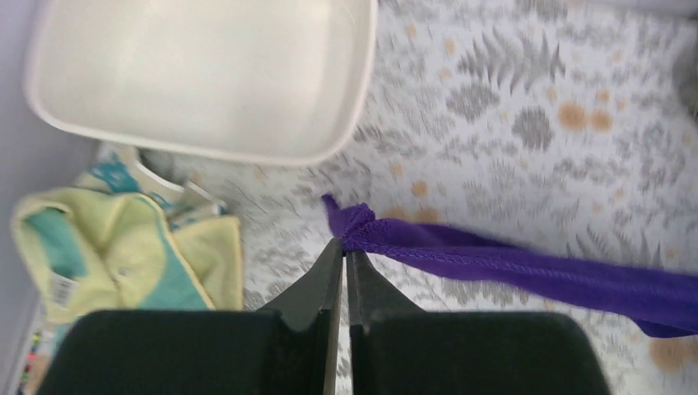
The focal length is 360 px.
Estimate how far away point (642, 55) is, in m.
0.503
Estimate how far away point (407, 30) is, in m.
0.492
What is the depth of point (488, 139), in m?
0.468
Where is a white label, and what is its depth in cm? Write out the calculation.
Pixel: (64, 285)
Edges: (55, 303), (65, 277)
Size in the image = √((65 − 55)² + (303 − 277)²) = 28 px
Physical size ≈ 2.8 cm
Distance = focal length × physical size / size in the image = 360 × 2.8 / 28 = 36.0 cm
